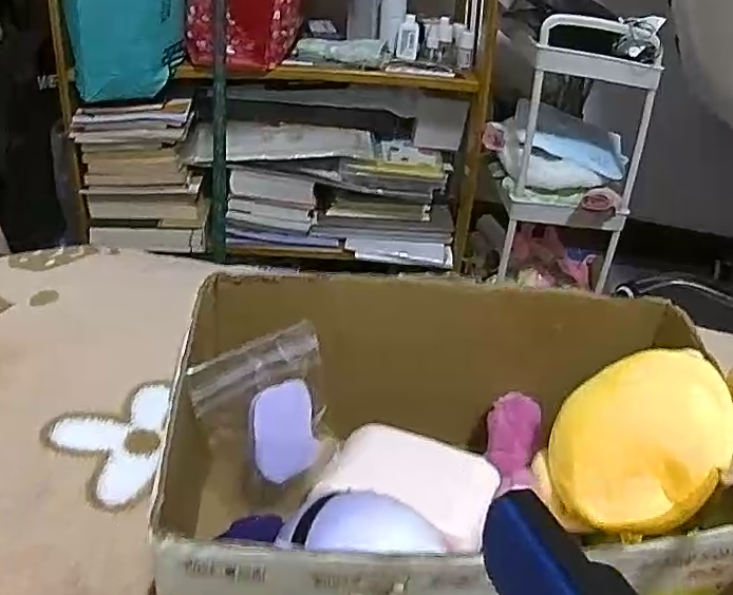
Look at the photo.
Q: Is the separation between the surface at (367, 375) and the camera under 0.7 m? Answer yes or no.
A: yes
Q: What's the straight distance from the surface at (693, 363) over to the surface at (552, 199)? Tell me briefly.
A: Going straight from the surface at (693, 363) to the surface at (552, 199) covers 71.9 cm.
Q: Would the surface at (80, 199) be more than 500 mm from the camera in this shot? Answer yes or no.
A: yes
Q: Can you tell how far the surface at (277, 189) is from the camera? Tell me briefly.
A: The surface at (277, 189) has a depth from the camera of 109.4 cm.
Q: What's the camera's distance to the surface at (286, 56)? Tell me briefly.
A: The z-distance from the camera to the surface at (286, 56) is 99.3 cm.
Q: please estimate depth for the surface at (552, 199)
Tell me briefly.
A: The depth of the surface at (552, 199) is 93.6 cm.
